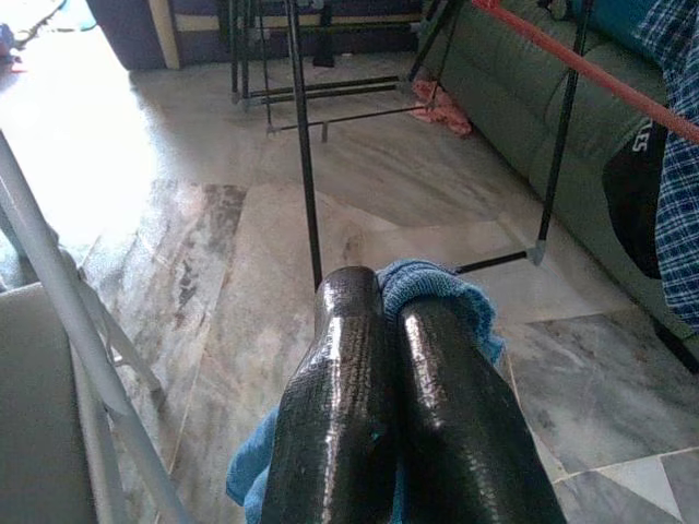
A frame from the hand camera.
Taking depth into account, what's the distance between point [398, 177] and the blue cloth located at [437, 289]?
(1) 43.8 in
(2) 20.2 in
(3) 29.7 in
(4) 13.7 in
(1) 43.8 in
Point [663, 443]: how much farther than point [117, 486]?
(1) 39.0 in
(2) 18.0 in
(2) 18.0 in
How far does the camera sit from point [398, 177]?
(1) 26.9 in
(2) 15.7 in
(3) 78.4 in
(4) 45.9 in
(4) 45.9 in
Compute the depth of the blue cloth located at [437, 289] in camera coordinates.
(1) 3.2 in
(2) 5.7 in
(1) 3.2 in
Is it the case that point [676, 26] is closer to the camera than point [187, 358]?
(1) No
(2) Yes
(2) Yes
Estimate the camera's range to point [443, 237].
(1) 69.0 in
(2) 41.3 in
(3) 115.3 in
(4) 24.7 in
(2) 41.3 in
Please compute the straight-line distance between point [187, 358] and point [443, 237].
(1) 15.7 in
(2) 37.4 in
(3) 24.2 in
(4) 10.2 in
(3) 24.2 in
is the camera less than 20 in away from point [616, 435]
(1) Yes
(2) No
(2) No
